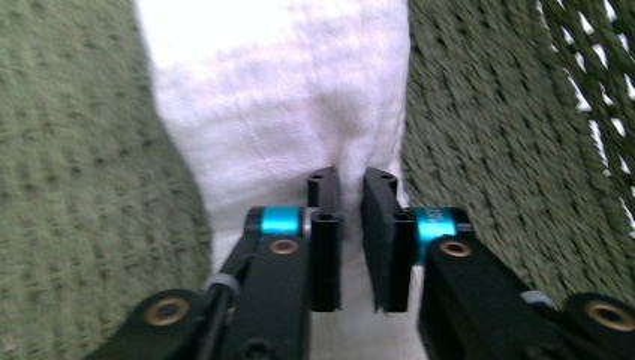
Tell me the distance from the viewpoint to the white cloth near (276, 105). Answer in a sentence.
That's 9.7 cm.

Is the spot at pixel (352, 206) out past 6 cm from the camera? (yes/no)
Yes.

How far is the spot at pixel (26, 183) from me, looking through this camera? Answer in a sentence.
It's roughly 12.8 cm from the lens.

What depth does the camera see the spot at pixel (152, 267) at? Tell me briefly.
12.5 cm from the camera.

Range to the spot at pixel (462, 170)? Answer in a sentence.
The spot at pixel (462, 170) sits about 12.5 cm away.

